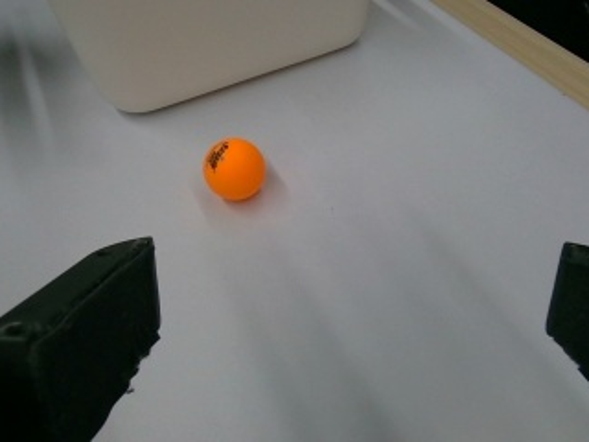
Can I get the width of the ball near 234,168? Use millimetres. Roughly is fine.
39
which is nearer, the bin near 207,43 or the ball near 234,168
ball
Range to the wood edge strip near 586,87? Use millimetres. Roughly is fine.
363
